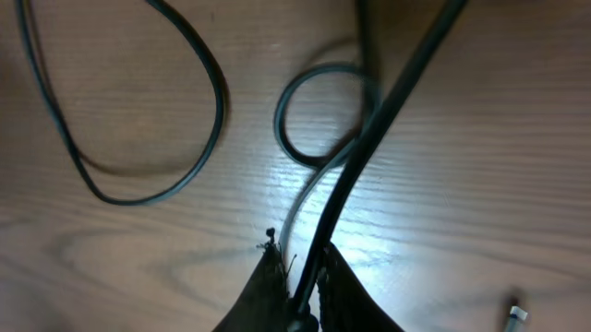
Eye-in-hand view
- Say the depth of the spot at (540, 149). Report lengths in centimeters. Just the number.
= 14.4
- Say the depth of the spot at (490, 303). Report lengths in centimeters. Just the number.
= 17.6
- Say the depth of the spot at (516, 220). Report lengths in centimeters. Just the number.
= 15.7
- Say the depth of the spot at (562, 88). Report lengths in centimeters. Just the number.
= 13.4
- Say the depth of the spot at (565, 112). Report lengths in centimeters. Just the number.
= 13.6
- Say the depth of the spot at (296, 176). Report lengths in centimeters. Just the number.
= 18.1
